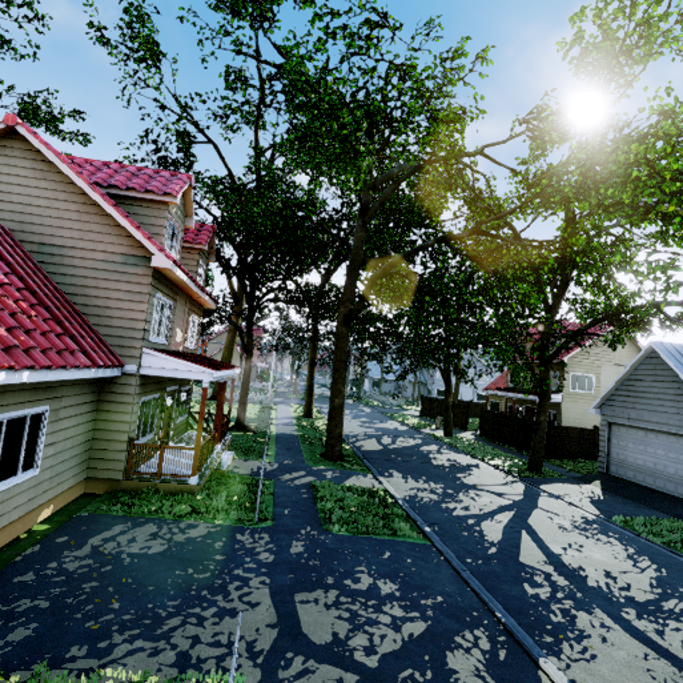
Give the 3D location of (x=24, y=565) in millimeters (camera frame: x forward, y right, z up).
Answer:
(7181, -5331, -3750)

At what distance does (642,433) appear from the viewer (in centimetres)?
1894

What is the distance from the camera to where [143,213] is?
12.1 m

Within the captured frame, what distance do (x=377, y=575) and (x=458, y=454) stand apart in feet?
56.6

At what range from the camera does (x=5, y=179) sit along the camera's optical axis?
1118cm

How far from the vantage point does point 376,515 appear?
12322 mm

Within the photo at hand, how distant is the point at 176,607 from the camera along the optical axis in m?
6.59

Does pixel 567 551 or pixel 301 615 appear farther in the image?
pixel 567 551

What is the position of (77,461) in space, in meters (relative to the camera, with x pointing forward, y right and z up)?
(10.48, -6.50, -2.94)

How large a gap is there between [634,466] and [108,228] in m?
22.5

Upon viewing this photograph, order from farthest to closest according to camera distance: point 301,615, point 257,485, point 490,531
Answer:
1. point 257,485
2. point 490,531
3. point 301,615

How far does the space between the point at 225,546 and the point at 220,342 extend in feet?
202

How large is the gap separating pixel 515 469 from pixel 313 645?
17435 mm

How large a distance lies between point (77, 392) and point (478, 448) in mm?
23240

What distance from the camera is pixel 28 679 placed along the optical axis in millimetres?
4854

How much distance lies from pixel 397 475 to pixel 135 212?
44.7 feet

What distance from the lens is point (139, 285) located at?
11558 millimetres

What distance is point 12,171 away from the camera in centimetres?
1121

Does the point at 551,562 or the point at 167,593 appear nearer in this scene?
the point at 167,593

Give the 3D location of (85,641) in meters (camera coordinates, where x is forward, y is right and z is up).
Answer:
(5.59, -3.33, -3.88)

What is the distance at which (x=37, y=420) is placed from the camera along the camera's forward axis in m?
8.55

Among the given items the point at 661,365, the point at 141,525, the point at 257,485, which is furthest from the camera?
the point at 661,365
